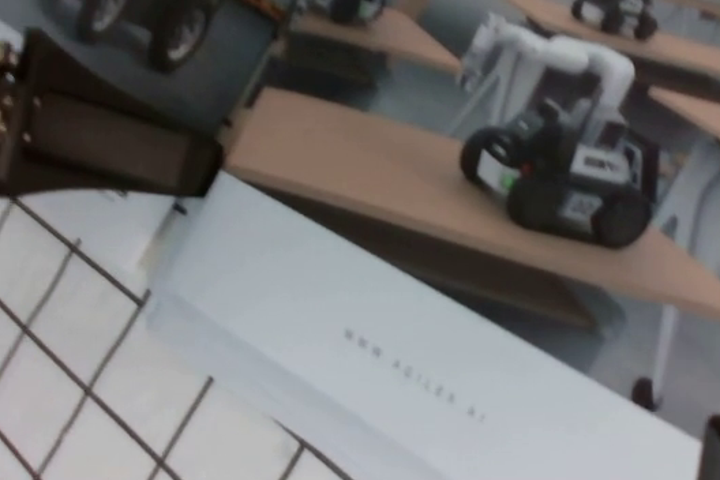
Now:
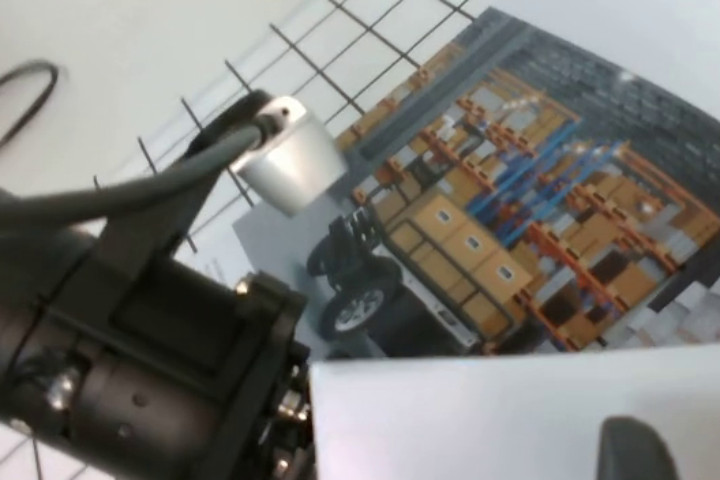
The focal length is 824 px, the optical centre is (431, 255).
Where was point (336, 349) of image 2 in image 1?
[101, 44]
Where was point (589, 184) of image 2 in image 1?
out of view
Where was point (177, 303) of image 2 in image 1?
moved
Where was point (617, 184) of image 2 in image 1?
out of view
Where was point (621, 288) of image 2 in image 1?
out of view
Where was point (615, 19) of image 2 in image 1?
out of view
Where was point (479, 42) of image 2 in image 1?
out of view
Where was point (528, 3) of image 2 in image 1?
out of view
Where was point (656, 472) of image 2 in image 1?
on the gripper
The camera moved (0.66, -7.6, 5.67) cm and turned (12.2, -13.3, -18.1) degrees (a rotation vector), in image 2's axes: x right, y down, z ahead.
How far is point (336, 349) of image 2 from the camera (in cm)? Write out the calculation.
Match in image 1: (101, 44)
Lens distortion: small
Corrected for the turn = (101, 44) rotated by (-12.2, 13.3, 18.1) degrees = (360, 174)
Parallax in y = 174 − 349 = -175 px
Pixels from centre = 174 − 255 = -81 px
Depth = (focal length × move down − pixels from centre × move ahead) ÷ parallax = (824 × (-7.6) − (-81) × 5.67) ÷ (-175) = (-6262.4 − (-459.27)) ÷ (-175) = -5803.13 ÷ (-175) = 33.2 cm
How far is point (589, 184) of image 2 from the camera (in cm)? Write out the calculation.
Match in image 1: out of view, so can't triangulate
Depth ≈ 32.4 cm
